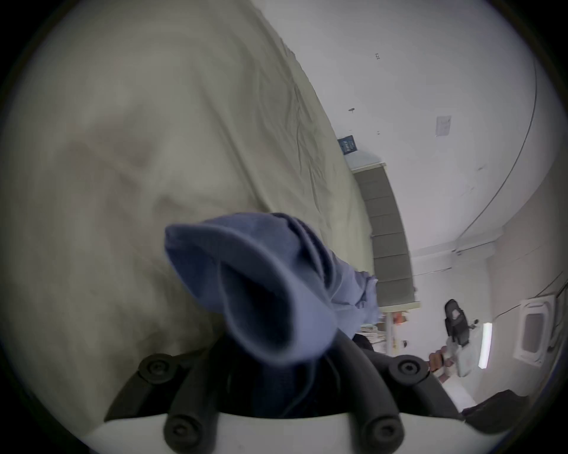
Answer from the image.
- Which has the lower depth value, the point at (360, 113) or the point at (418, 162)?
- The point at (360, 113)
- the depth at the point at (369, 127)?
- Approx. 1.028 m
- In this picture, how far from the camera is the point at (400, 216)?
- Approx. 1.054 m
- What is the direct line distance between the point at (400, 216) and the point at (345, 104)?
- Approx. 0.888 m
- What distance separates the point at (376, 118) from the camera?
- Approx. 0.943 m
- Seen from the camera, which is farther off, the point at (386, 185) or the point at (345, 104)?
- The point at (386, 185)
